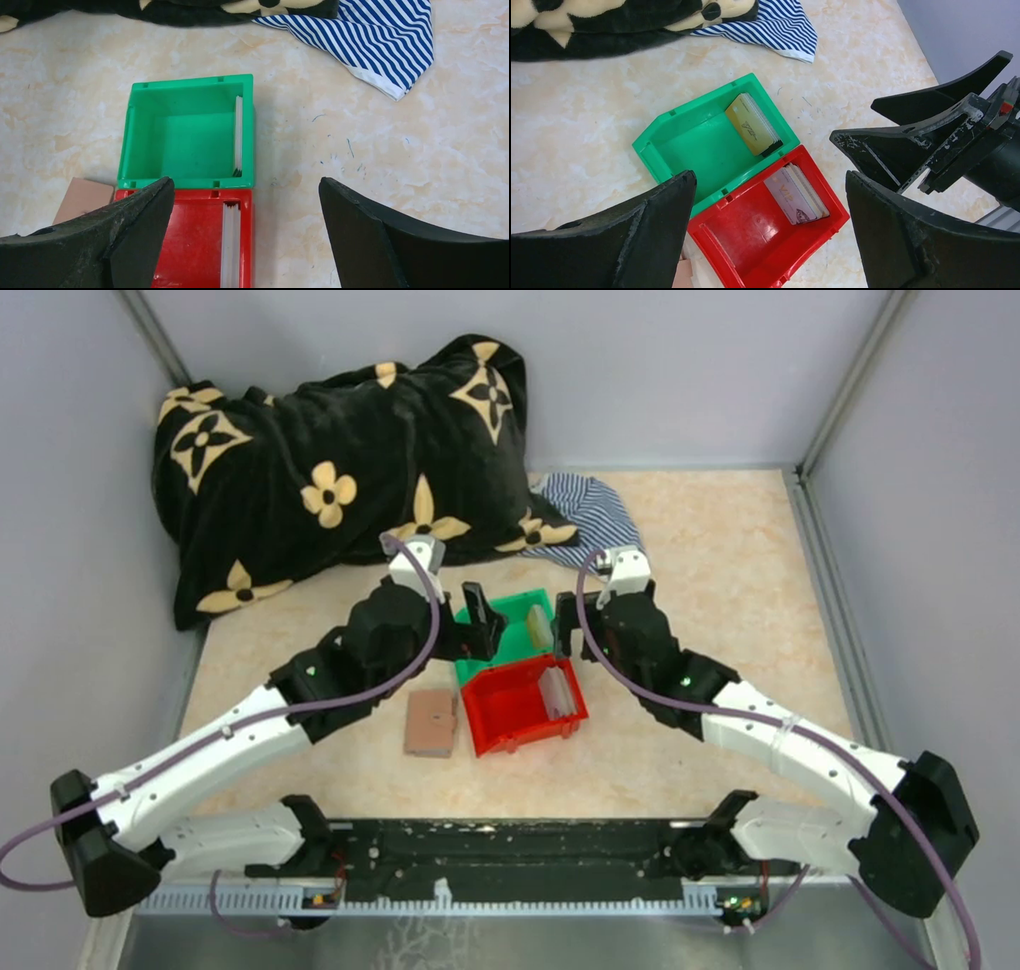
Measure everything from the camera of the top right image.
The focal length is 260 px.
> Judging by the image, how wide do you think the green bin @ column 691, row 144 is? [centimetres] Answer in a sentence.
The green bin @ column 691, row 144 is roughly 12 centimetres across.
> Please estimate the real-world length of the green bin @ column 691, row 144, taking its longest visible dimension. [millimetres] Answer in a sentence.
The true length of the green bin @ column 691, row 144, not its pixel size, is 182 millimetres.
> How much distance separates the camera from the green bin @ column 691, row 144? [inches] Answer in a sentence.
The green bin @ column 691, row 144 sits 15 inches from the camera.
